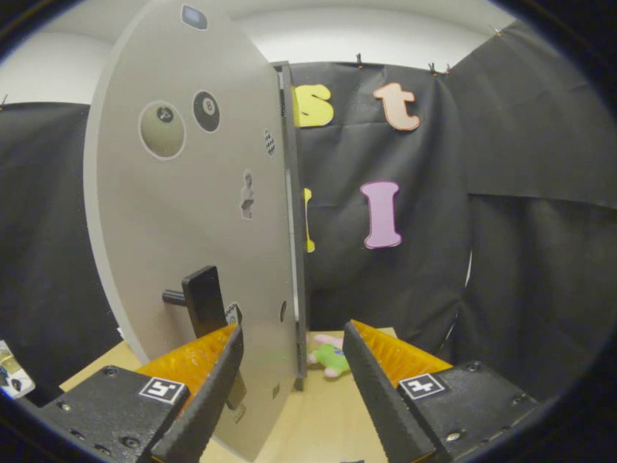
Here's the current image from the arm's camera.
sensor-to-surface at x=453, y=128 distance	89 centimetres
depth at the surface at x=447, y=155	92 centimetres
the surface at x=295, y=75 depth	88 centimetres
